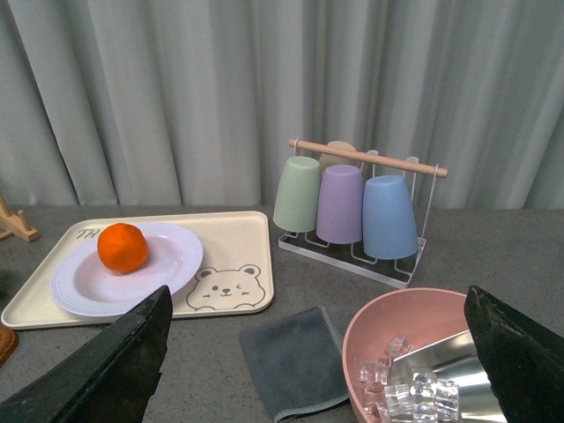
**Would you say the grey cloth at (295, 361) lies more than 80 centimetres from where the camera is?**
Nope

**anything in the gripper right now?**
No, the gripper is empty

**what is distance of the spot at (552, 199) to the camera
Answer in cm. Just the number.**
74.2

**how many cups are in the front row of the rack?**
There are three cups in the front row of the rack.

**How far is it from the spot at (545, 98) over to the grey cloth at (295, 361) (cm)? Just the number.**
64.3

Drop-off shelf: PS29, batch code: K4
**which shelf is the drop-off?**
PS29

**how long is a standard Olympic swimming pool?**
An Olympic swimming pool is 50 metres long.

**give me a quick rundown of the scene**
A dark grey tabletop sits in front of a pale grey curtain. On the left is a cream tray with a bear face on it, holding a white plate with an orange fruit, and at the back is a rack of pastel cups. A dark grey cloth lies near the front, next to a pink bowl with a shiny metallic item and some clear pieces inside.

